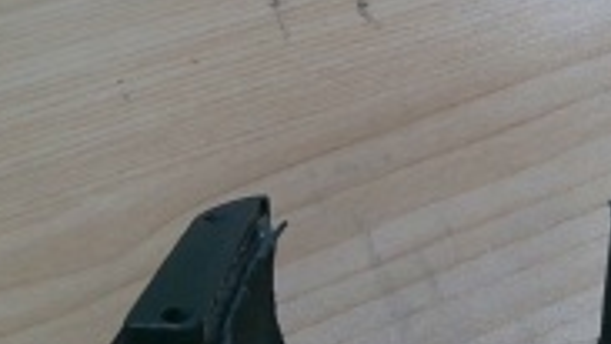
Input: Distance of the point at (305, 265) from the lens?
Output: The camera is 15 centimetres from the point at (305, 265).
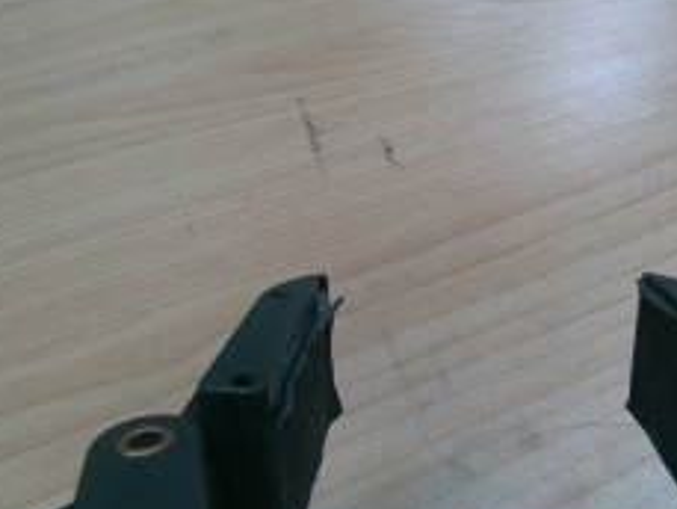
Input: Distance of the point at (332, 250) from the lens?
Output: The camera is 18 centimetres from the point at (332, 250).
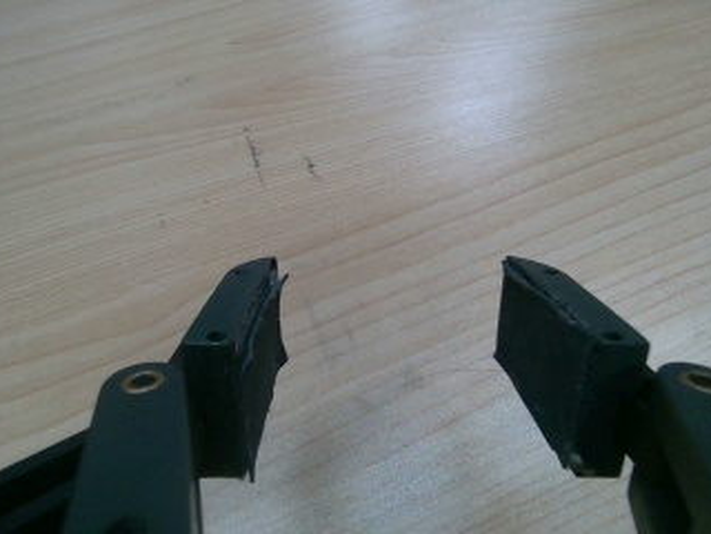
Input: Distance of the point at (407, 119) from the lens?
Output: The camera is 22 centimetres from the point at (407, 119).
